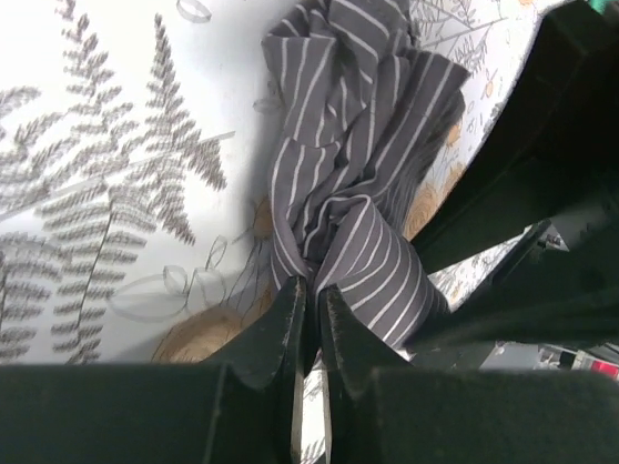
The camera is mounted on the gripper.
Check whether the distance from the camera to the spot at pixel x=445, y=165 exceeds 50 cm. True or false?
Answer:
False
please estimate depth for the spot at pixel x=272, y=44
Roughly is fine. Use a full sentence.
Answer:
The spot at pixel x=272, y=44 appears at a camera distance of 12 cm.
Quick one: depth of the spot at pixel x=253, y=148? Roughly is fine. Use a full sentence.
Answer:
The camera is separated from the spot at pixel x=253, y=148 by 14 cm.
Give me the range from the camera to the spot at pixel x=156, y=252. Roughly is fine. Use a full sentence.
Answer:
Along the camera's viewing axis, the spot at pixel x=156, y=252 is 12 cm out.
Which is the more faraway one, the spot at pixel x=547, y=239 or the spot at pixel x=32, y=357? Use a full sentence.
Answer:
In this photo, of the spot at pixel x=547, y=239 and the spot at pixel x=32, y=357, the more distant one is the spot at pixel x=547, y=239.
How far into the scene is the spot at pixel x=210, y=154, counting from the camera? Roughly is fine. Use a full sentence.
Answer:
The spot at pixel x=210, y=154 appears at a camera distance of 13 cm.
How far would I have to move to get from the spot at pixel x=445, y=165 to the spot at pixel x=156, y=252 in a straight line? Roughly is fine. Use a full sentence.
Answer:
The spot at pixel x=156, y=252 lies at a distance from the spot at pixel x=445, y=165 of about 18 cm.
